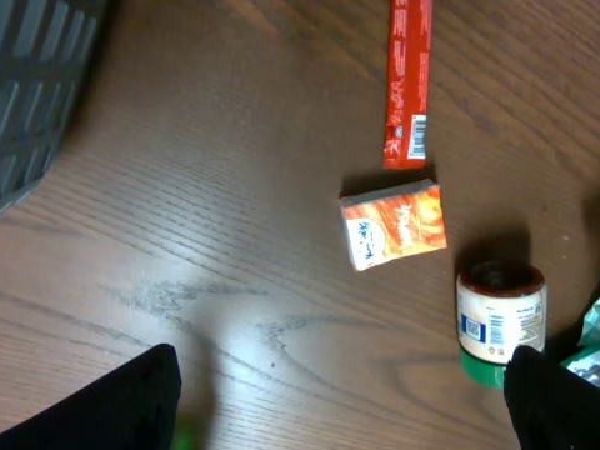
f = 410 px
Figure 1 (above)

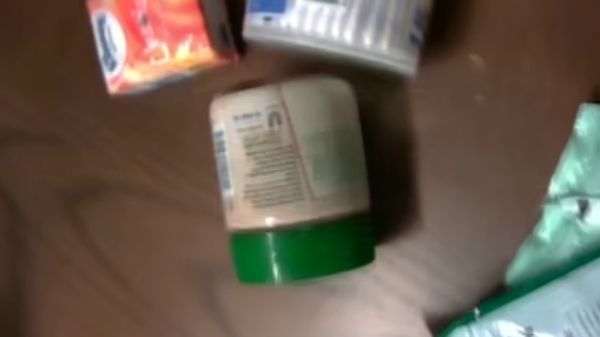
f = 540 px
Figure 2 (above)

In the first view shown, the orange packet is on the right.
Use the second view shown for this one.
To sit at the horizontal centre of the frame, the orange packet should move right.
